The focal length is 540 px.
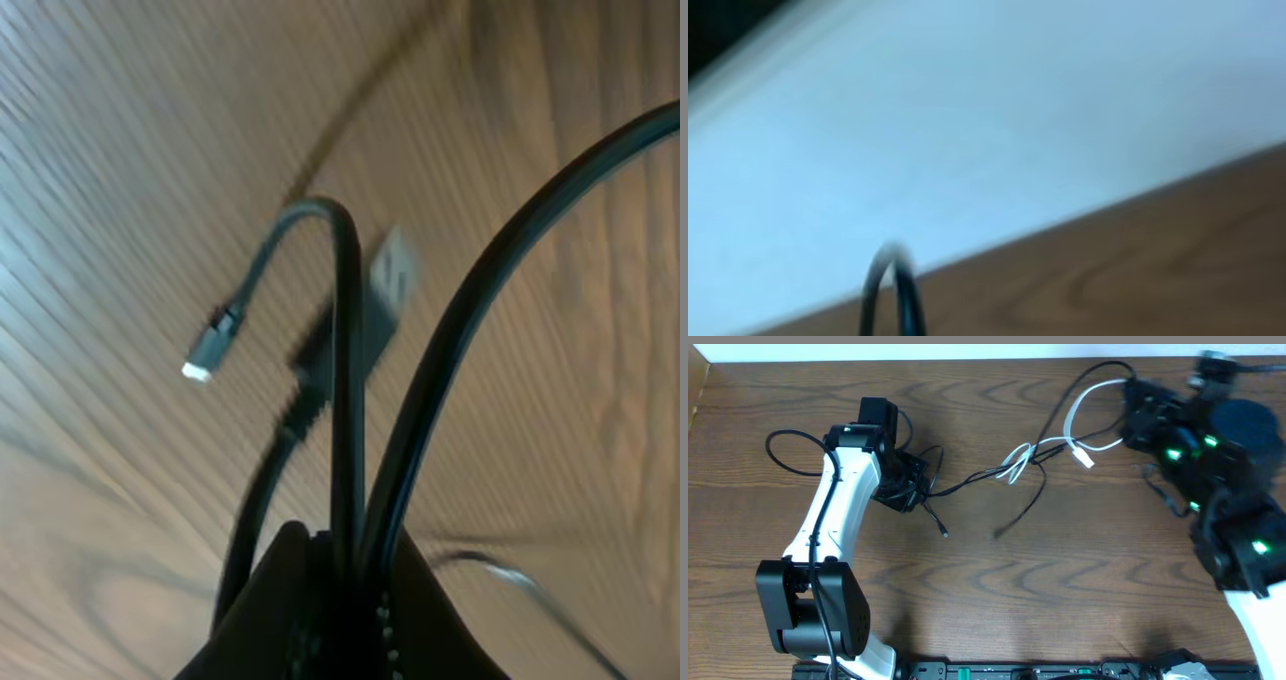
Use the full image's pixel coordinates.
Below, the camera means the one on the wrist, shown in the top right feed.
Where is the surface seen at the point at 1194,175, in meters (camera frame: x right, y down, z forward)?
(0.219, 0.010, 0.622)

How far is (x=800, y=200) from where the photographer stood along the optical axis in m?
0.643

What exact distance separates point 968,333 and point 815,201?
248 millimetres

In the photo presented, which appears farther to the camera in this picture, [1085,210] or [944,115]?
[1085,210]

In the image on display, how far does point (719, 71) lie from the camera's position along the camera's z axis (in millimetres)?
549

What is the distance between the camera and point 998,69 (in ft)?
1.731

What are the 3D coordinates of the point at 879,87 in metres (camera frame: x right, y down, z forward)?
(-0.109, -0.081, 0.538)

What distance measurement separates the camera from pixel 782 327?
837mm

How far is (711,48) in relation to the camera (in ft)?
1.850

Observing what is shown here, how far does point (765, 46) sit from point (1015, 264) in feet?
1.251

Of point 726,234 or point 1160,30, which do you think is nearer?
point 1160,30

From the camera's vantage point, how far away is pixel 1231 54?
526 millimetres

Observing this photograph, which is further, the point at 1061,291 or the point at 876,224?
the point at 876,224

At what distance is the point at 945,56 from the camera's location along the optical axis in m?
0.517

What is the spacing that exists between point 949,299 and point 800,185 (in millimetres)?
240

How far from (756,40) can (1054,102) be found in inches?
12.14

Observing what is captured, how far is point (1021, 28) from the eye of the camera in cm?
50.1
